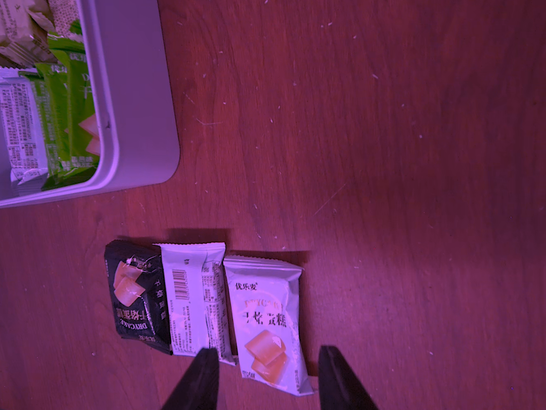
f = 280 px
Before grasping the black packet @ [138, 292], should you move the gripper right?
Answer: no
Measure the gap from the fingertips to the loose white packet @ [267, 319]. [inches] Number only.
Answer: 2.9
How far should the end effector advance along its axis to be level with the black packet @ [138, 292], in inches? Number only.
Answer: 3.5
